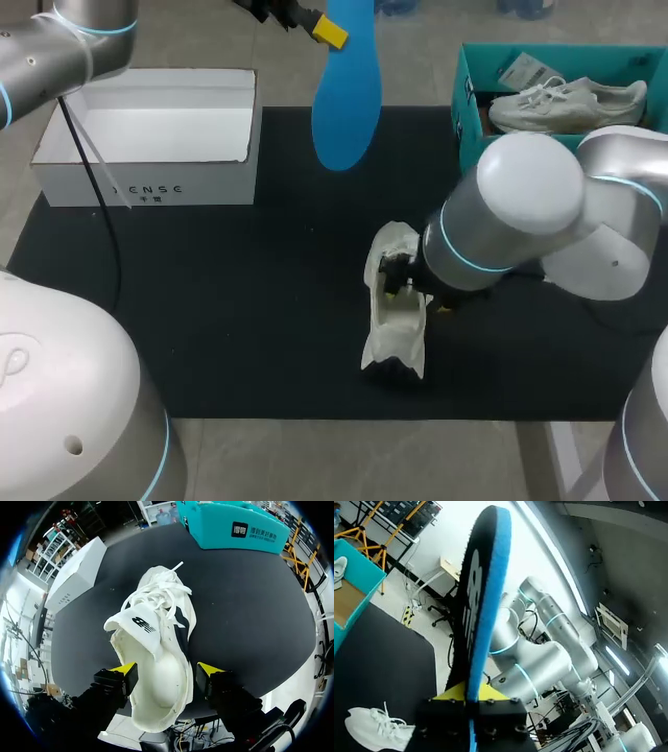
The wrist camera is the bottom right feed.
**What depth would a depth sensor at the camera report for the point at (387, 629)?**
1.9 feet

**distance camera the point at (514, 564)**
11.6 feet

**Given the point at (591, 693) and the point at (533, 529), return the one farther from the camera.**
The point at (533, 529)

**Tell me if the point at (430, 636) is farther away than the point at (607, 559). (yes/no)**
No

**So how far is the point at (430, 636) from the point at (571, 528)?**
11.9 feet

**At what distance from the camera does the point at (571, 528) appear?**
10.4 feet

